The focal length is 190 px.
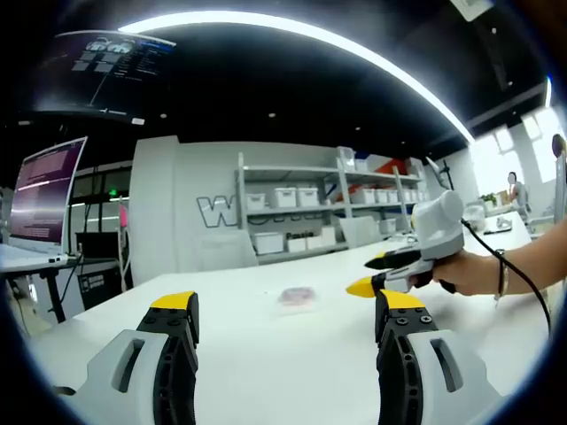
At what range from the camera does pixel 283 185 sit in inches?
122.94

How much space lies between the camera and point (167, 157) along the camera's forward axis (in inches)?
93.77

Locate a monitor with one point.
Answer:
(40, 190)

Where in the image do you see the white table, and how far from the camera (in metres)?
(266,354), 0.187 metres

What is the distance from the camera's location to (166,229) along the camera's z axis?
2195mm

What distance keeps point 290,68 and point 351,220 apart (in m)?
1.959

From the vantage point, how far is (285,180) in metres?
3.072

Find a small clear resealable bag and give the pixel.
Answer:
[298,297]

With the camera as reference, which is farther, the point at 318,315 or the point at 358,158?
the point at 358,158

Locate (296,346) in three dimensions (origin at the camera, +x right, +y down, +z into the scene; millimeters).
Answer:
(12, 177, 202)

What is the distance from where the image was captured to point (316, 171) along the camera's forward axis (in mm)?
2819

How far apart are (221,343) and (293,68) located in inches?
101.80

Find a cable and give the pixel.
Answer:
(523,275)

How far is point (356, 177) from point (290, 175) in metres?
1.273

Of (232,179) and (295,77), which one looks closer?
(295,77)

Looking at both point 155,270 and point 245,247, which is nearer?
point 245,247

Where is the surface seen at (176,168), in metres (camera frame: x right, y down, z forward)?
(-1.746, -0.693, 2.551)

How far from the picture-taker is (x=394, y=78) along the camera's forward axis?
1831mm

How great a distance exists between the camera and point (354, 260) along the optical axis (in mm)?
835

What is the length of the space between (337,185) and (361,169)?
58.4 centimetres

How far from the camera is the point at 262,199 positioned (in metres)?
2.488
